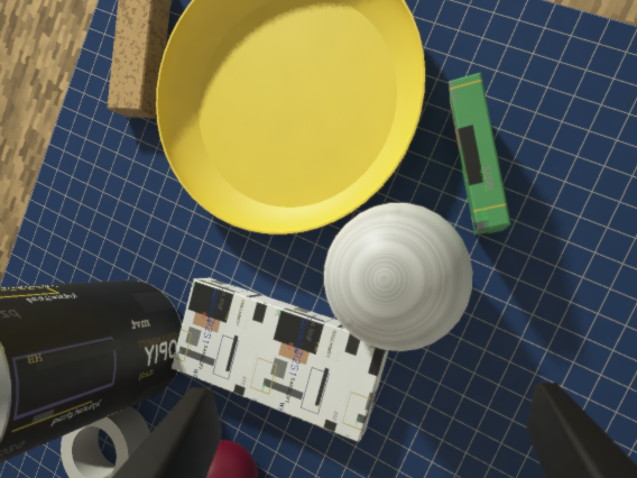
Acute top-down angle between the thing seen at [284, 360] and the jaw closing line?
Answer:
Around 17°
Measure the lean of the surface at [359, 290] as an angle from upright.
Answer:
Around 69°
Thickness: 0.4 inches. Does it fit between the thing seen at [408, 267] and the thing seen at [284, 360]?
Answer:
No
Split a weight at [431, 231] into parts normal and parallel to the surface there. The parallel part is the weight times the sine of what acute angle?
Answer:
Around 50°
